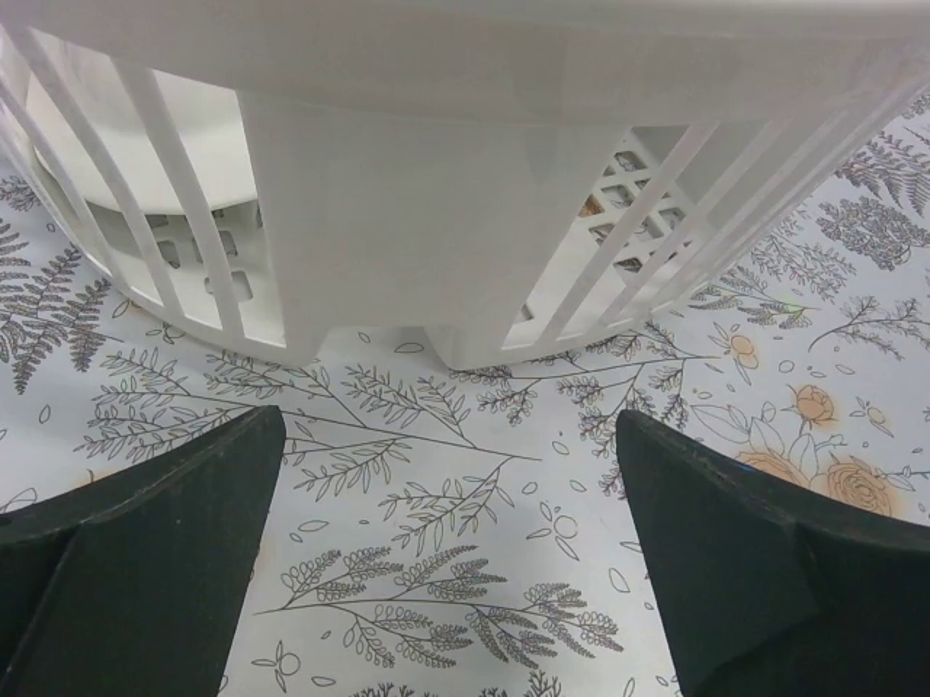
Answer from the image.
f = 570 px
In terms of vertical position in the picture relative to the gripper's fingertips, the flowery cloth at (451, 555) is further down.
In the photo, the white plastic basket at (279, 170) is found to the left of the gripper.
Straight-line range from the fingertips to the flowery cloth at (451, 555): 5.9 centimetres.
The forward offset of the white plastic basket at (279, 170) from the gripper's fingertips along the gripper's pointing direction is 2.4 centimetres.
